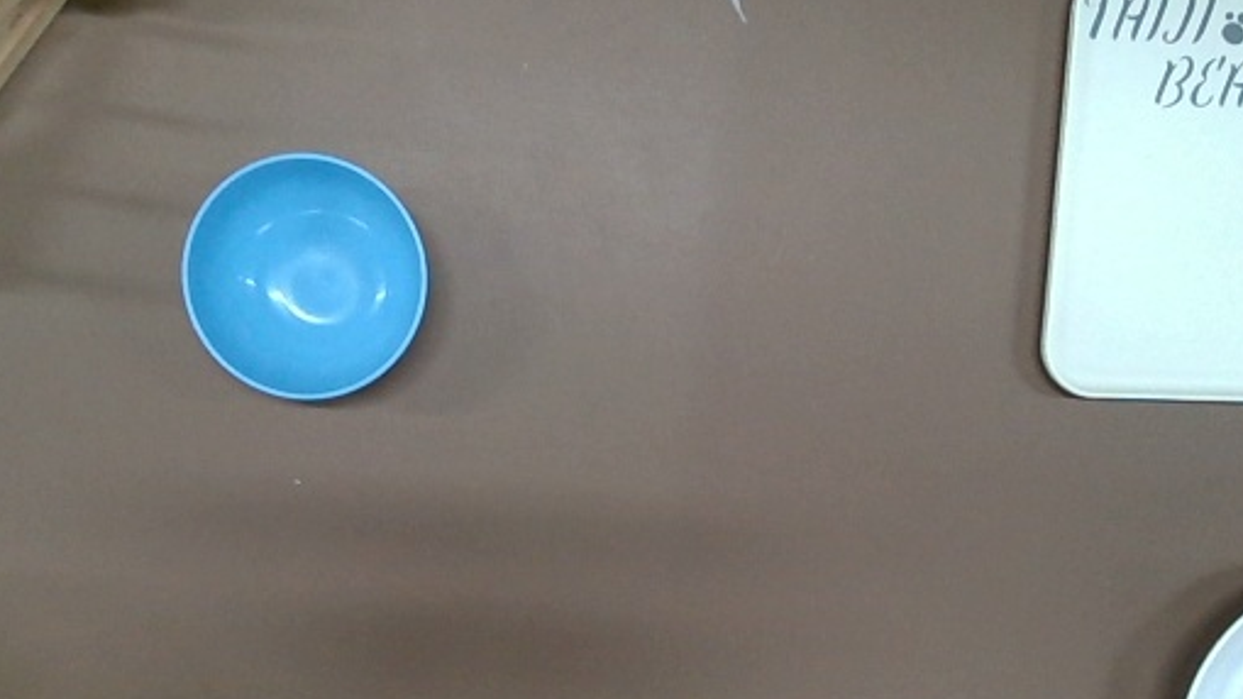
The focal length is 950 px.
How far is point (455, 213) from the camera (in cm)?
56.6
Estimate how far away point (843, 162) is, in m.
0.568
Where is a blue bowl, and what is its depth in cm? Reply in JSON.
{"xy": [301, 267], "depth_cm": 55.5}
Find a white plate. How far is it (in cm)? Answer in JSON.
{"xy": [1180, 267], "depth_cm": 58.0}
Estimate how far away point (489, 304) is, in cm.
57.2
